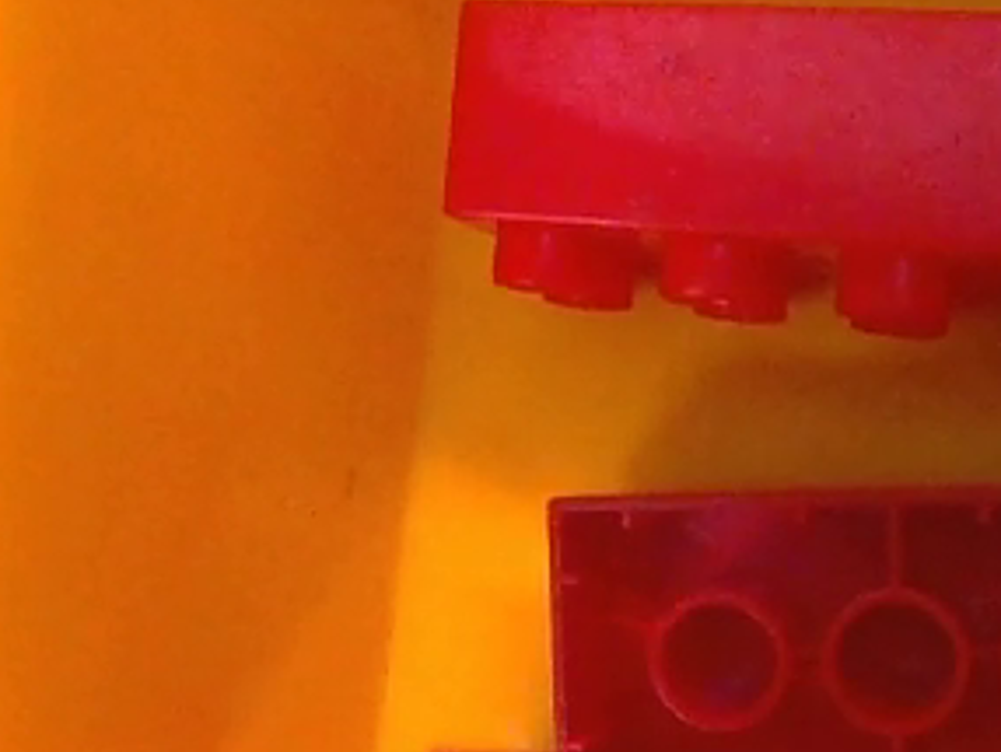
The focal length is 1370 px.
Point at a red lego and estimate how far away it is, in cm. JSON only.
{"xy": [747, 155], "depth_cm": 11.3}
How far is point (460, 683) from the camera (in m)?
0.154
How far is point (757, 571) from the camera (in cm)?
12.5
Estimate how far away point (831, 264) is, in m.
0.124
